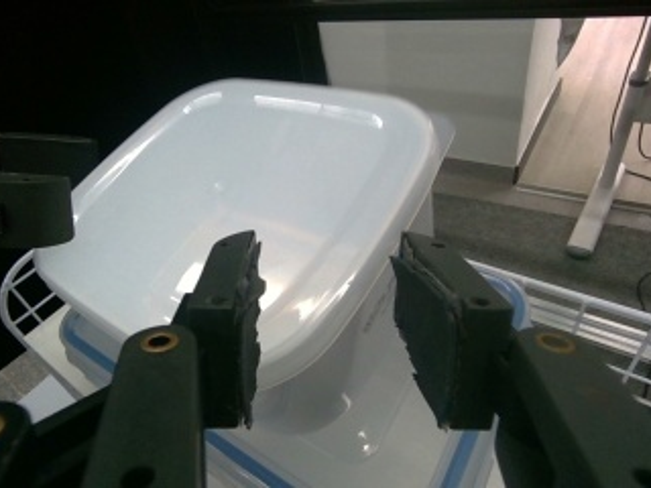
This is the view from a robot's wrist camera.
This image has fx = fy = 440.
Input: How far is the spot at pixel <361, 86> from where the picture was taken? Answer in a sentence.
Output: The image puts the spot at pixel <361, 86> at a depth of 66.5 inches.
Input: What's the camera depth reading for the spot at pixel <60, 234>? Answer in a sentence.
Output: The distance from the camera to the spot at pixel <60, 234> comes out to 5.6 inches.
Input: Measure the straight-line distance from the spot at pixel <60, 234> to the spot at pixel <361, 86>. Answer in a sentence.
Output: The actual distance between the spot at pixel <60, 234> and the spot at pixel <361, 86> is close to 65.9 inches.
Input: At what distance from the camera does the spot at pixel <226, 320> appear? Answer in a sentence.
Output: In this image, the depth of the spot at pixel <226, 320> is roughly 2.9 inches.
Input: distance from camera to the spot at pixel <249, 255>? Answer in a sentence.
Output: In camera coordinates, the spot at pixel <249, 255> has a depth of 4.0 inches.
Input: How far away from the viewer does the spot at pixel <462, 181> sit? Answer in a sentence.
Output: The distance from the camera to the spot at pixel <462, 181> comes out to 68.5 inches.
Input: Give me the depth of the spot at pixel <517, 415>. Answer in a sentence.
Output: The image puts the spot at pixel <517, 415> at a depth of 2.8 inches.
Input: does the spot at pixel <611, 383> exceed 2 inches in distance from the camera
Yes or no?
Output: yes
